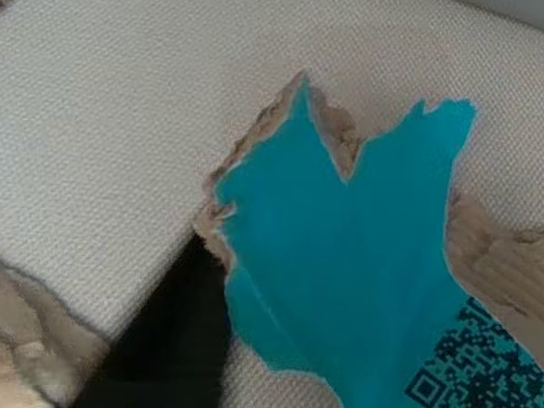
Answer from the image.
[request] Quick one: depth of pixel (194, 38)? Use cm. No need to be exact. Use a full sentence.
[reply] The distance from the camera to pixel (194, 38) is 17 centimeters.
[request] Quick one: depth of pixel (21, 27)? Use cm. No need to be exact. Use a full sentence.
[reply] The distance from the camera to pixel (21, 27) is 17 centimeters.
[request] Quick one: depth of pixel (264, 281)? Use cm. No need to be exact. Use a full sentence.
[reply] The distance from the camera to pixel (264, 281) is 10 centimeters.
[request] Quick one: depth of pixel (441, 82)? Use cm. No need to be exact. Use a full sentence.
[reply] The distance from the camera to pixel (441, 82) is 17 centimeters.
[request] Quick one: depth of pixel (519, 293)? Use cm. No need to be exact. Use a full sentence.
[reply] The distance from the camera to pixel (519, 293) is 14 centimeters.
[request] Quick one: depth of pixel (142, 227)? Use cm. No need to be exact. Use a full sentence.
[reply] The distance from the camera to pixel (142, 227) is 15 centimeters.
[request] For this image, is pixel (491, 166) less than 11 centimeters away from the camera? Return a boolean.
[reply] false
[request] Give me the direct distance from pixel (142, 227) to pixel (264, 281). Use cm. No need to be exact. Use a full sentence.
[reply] Pixel (142, 227) and pixel (264, 281) sit about 6 centimeters from each other.
